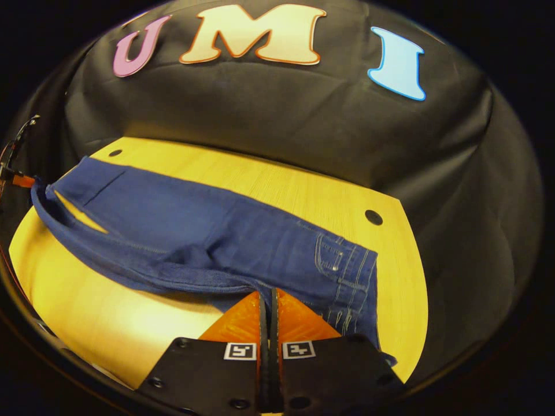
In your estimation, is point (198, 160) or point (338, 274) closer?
point (338, 274)

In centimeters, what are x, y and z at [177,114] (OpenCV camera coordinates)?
(-28.1, -31.0, 40.9)

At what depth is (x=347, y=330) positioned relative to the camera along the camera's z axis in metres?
0.194

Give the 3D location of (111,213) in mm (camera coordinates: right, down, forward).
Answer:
(-338, 10, 262)

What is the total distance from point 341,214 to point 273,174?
211mm

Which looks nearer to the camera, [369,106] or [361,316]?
[361,316]

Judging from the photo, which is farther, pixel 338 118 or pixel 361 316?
pixel 338 118

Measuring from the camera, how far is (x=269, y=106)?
38.2 centimetres

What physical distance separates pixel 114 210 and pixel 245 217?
0.286 meters

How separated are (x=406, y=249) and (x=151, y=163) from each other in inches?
28.06

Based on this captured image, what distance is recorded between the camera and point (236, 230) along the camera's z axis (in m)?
0.299

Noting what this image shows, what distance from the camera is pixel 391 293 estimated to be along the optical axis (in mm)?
261

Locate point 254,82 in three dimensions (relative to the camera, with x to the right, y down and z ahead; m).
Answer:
(-0.049, -0.333, 0.335)

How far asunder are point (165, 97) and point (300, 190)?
49.5 cm

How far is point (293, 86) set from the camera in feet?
1.096

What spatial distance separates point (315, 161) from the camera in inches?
19.29

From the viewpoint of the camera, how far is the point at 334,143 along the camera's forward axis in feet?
1.430

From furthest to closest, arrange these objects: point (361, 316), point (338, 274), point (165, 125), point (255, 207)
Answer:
1. point (165, 125)
2. point (255, 207)
3. point (338, 274)
4. point (361, 316)

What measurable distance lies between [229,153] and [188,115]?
18.4 centimetres

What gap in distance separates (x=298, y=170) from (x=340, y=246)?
294 millimetres

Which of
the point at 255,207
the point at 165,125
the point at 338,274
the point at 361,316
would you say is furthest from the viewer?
the point at 165,125

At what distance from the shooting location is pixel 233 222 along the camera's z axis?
0.310 m

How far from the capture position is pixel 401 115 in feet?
1.068
